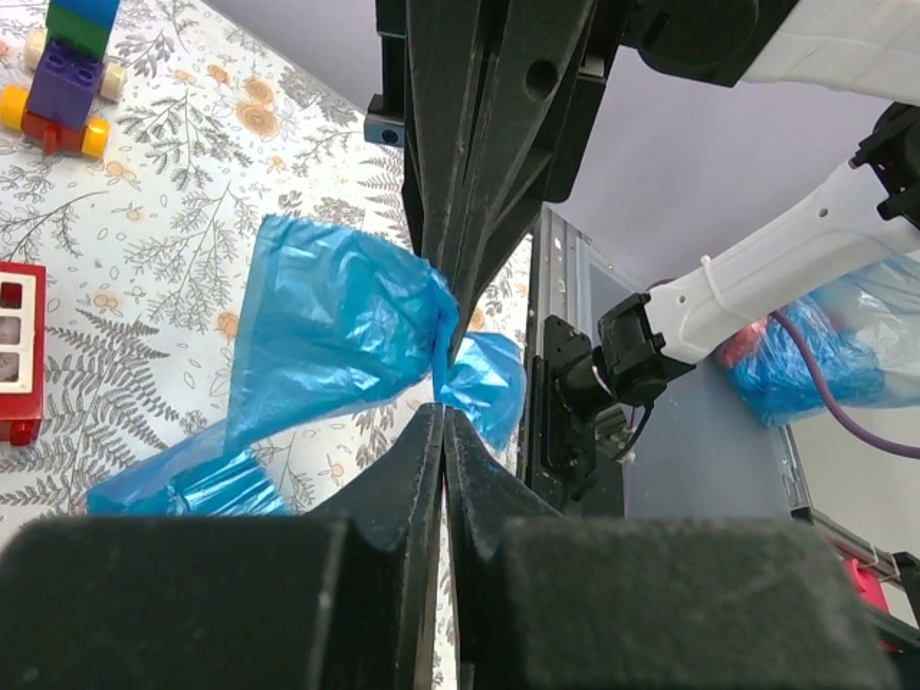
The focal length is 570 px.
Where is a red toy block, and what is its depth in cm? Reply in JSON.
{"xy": [26, 410], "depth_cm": 28.9}
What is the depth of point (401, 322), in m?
0.140
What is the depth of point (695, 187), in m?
0.740
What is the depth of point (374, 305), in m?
0.137
